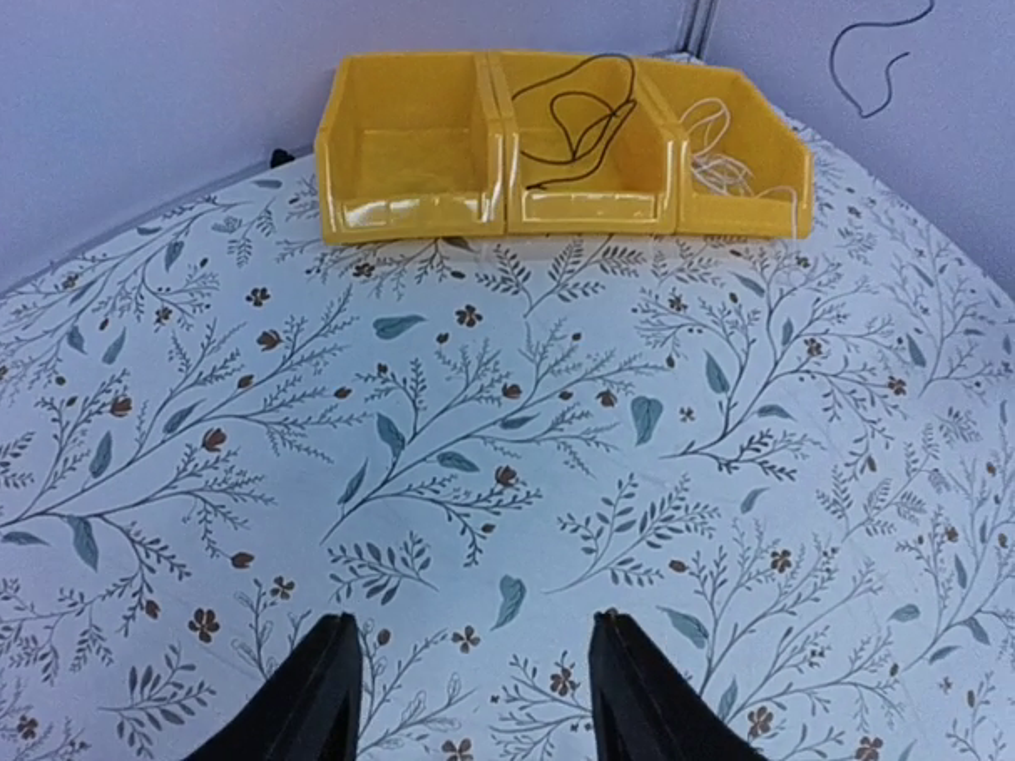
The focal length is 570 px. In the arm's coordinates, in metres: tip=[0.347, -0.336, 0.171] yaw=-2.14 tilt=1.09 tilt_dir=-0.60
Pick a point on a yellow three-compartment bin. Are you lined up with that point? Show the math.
Yellow three-compartment bin: at (510, 141)
Spot straight below the gripper: (457, 688)
Error right in the picture ≈ 0.027 m
Error up in the picture ≈ 0.302 m
Picture right, in the arm's axes = (cos(yaw), sin(yaw)) = (cos(-2.14), sin(-2.14)) = (-0.539, -0.842)
Picture up, in the arm's axes = (-sin(yaw), cos(yaw)) = (0.842, -0.539)
Move = error right · picture right + error up · picture up = 0.027 · (-0.539, -0.842) + 0.302 · (0.842, -0.539) = (0.240, -0.186) m
Goal = tip + move = (0.347, -0.336) + (0.240, -0.186) = (0.587, -0.522) m
Distance to move = √(0.240² + (-0.186)²) = 0.304 m
Lined up (within 0.02 m)? 0.304 ≥ 0.02, so no
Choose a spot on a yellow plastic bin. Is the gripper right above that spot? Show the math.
Yellow plastic bin: at (410, 166)
Spot straight below the gripper: (457, 688)
Error right in the picture ≈ -0.044 m
Error up in the picture ≈ 0.373 m
Picture right, in the arm's axes = (cos(yaw), sin(yaw)) = (cos(-2.14), sin(-2.14)) = (-0.539, -0.842)
Picture up, in the arm's axes = (-sin(yaw), cos(yaw)) = (0.842, -0.539)
Move = error right · picture right + error up · picture up = -0.044 · (-0.539, -0.842) + 0.373 · (0.842, -0.539) = (0.338, -0.164) m
Goal = tip + move = (0.347, -0.336) + (0.338, -0.164) = (0.685, -0.500) m
Distance to move = √(0.338² + (-0.164)²) = 0.376 m
Lined up (within 0.02 m)? 0.376 ≥ 0.02, so no
